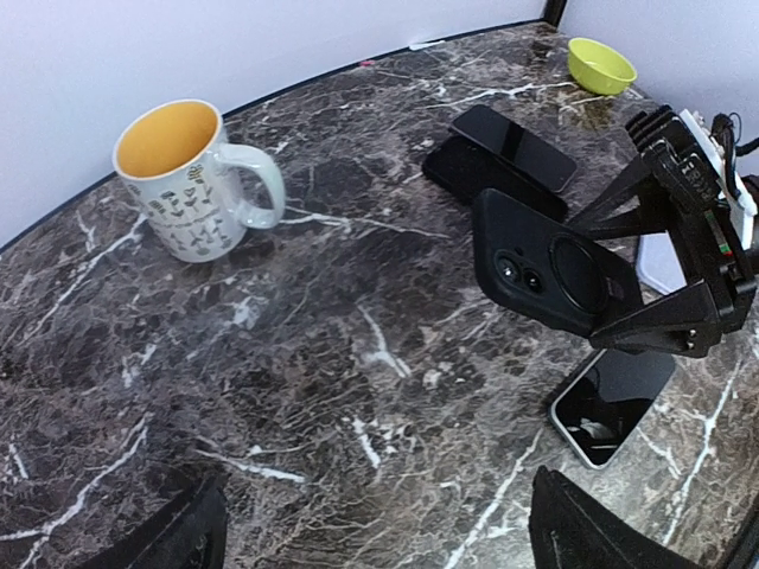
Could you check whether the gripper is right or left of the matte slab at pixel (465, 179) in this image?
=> left
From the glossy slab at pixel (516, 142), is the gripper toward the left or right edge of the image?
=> left
